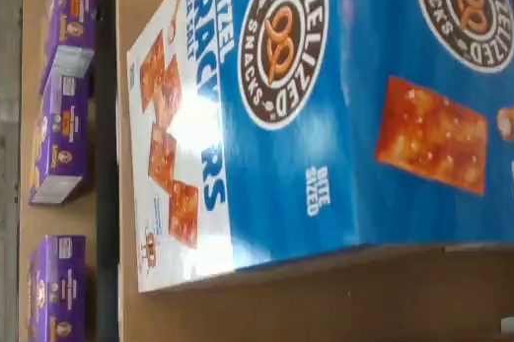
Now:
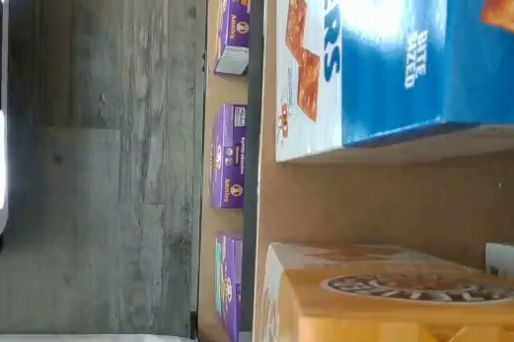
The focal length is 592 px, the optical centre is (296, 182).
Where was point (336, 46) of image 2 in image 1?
[219, 179]
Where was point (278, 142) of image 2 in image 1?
[142, 272]
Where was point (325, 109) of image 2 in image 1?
[208, 237]
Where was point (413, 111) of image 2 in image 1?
[321, 236]
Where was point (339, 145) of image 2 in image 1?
[230, 270]
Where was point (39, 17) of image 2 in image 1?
out of view
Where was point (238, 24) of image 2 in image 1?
[60, 153]
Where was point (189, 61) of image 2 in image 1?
out of view
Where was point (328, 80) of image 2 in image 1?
[210, 209]
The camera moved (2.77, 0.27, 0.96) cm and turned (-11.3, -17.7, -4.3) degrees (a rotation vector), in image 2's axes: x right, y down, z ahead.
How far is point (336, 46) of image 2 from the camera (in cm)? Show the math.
Same point in image 1: (219, 179)
Lens distortion: small
Corrected for the turn = (219, 179) rotated by (11.3, 17.7, 4.3) degrees = (409, 60)
Shift in x = 409 - 336 = 73 px
Pixels from centre = 409 - 296 = 113 px
Depth = (focal length * move right - pixels from centre * move ahead) / shift = (592 * 2.77 - 113 * 0.96) / 73 = (1639.84 - 108.48) / 73 = 1531.36 / 73 = 21.0 cm
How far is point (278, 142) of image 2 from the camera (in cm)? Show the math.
Same point in image 1: (142, 272)
Lens distortion: small
Corrected for the turn = (142, 272) rotated by (11.3, 17.7, 4.3) degrees = (327, 148)
Shift in x = 327 - 278 = 49 px
Pixels from centre = 327 - 296 = 31 px
Depth = (focal length * move right - pixels from centre * move ahead) / shift = (592 * 2.77 - 31 * 0.96) / 49 = (1639.84 - 29.76) / 49 = 1610.08 / 49 = 32.9 cm
